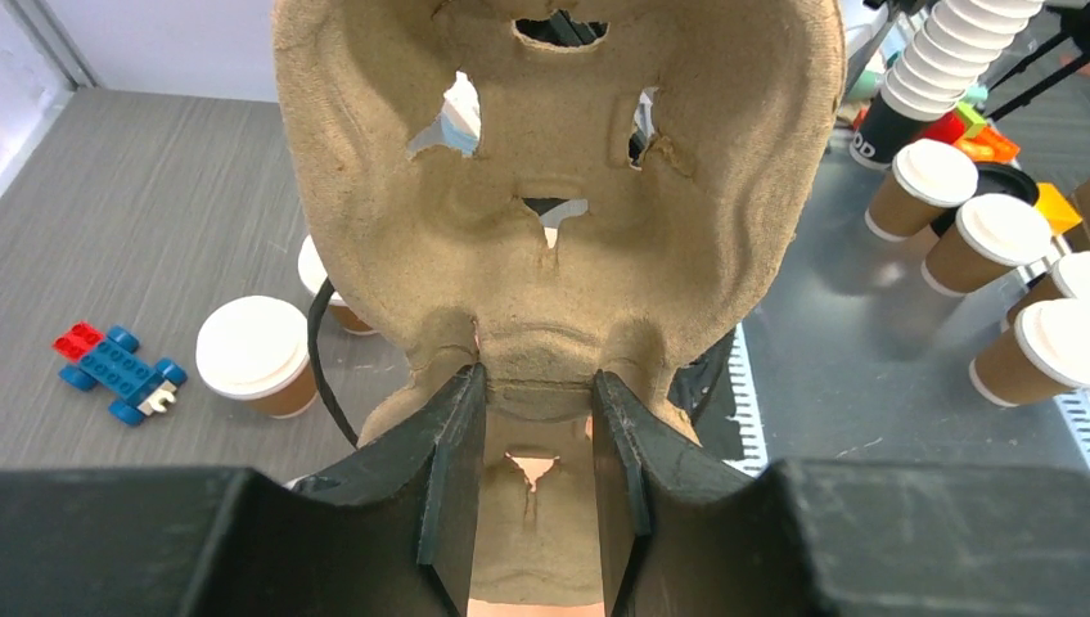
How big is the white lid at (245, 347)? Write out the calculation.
Real size ≈ 8.3 cm
Endpoints: (197, 347), (306, 347)
Size in pixels = 306 − 197 = 109 px
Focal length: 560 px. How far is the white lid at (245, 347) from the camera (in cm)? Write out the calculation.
Distance = focal length × real size / size in pixels = 560 × 8.3 / 109 = 42.6 cm
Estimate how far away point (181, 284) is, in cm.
58.5
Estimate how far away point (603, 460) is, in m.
0.117
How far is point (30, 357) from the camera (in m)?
0.528
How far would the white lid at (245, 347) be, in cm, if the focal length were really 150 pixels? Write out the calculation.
Distance = focal length × real size / size in pixels = 150 × 8.3 / 109 = 11.4 cm
